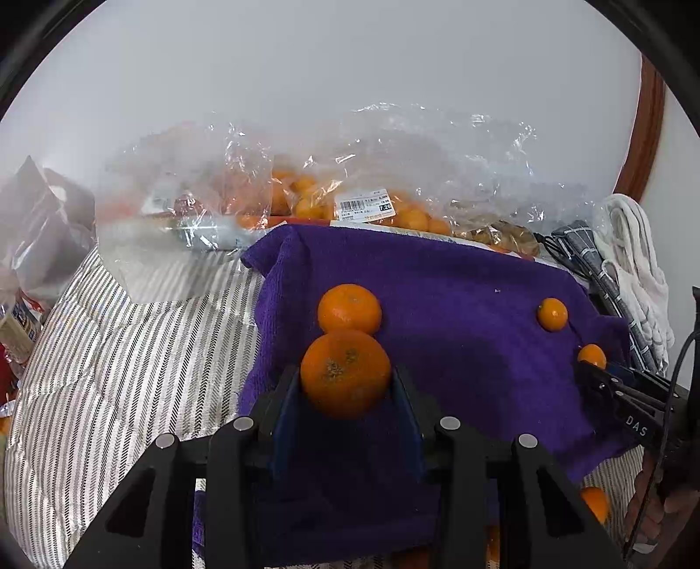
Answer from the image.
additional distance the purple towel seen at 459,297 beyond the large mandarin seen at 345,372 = 0.12 meters
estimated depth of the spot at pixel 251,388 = 0.11 meters
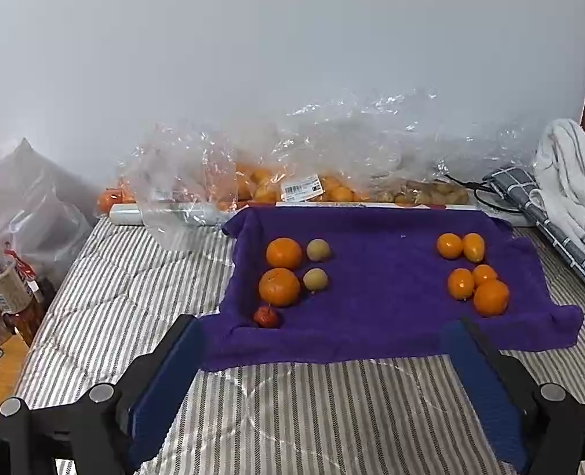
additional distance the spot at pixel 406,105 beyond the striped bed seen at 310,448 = 0.24 meters
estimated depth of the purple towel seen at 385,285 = 0.39 meters
